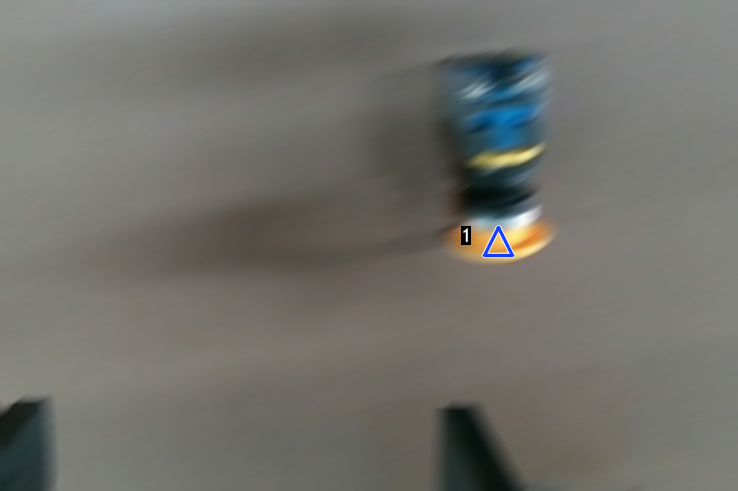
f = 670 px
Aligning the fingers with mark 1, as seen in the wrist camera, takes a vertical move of 0.02 meters up.
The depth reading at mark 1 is 0.27 meters.
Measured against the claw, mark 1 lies right.
